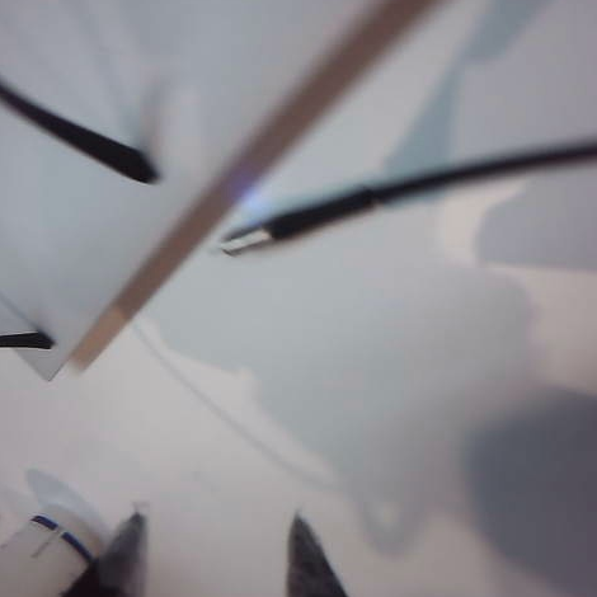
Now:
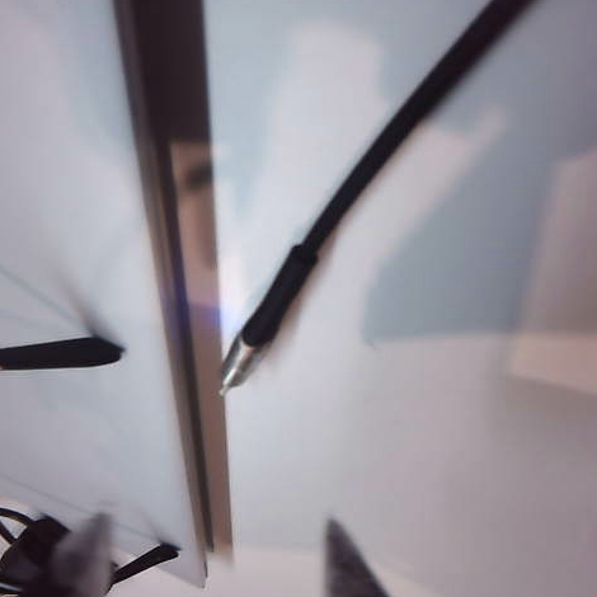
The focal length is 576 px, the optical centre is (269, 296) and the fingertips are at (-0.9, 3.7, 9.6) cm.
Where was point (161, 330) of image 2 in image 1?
[201, 186]
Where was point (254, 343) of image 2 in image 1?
[275, 235]
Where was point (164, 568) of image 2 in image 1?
[21, 353]
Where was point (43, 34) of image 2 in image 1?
out of view
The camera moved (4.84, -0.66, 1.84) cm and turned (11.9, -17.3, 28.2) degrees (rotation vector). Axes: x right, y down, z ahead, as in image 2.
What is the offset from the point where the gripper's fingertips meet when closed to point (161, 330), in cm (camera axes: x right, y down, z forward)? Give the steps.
Same point in image 1: (201, 186)
Lens distortion: small
With the camera's turn undone = (201, 186) rotated by (-11.9, 17.3, -28.2) degrees = (355, 305)
Shift in x = 355 - 161 = 194 px
Pixels from centre = 355 - 269 = 86 px
Depth = (focal length · move right - pixels from centre · move ahead) / shift = (576 · 4.84 - 86 · 1.84) / 194 = (2787.84 - 158.24) / 194 = 2629.6 / 194 = 13.6 cm
Right of the camera = (x - centre x) · depth / focal length = (161 - 269) · 13.6 / 576 = -2.5 cm
Down from the camera = (y - centre y) · depth / focal length = (330 - 296) · 13.6 / 576 = 0.8 cm
From the fingertips = (right, down, depth) - fingertips = (-2.5, 0.8, 13.6) - (-0.9, 3.7, 9.6) = (-1.6, -2.9, 4.0) cm
Between the fingers? no
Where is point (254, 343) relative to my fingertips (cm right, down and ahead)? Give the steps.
Same point in image 1: (275, 235)
Lens distortion: small
With the camera's turn undone = (275, 235) rotated by (-11.9, 17.3, -28.2) degrees = (446, 312)
Shift in x = 446 - 254 = 192 px
Pixels from centre = 446 - 269 = 177 px
Depth = (focal length · move right - pixels from centre · move ahead) / shift = (576 · 4.84 - 177 · 1.84) / 192 = (2787.84 - 325.68) / 192 = 2462.16 / 192 = 12.8 cm
Right of the camera = (x - centre x) · depth / focal length = (254 - 269) · 12.8 / 576 = -0.3 cm
Down from the camera = (y - centre y) · depth / focal length = (343 - 296) · 12.8 / 576 = 1.0 cm
From the fingertips = (right, down, depth) - fingertips = (-0.3, 1.0, 12.8) - (-0.9, 3.7, 9.6) = (0.6, -2.7, 3.2) cm
Between the fingers? no
